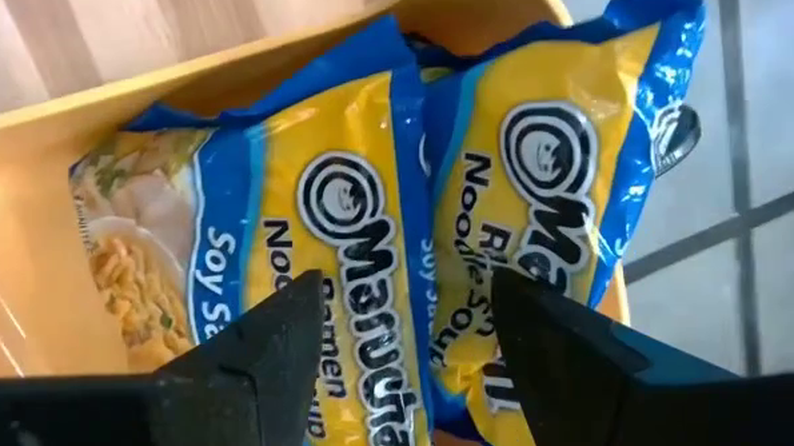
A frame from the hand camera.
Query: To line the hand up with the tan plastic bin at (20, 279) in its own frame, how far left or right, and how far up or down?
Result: left: 0.138 metres, down: 0.020 metres
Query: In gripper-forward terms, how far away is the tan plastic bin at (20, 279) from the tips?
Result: 0.039 metres
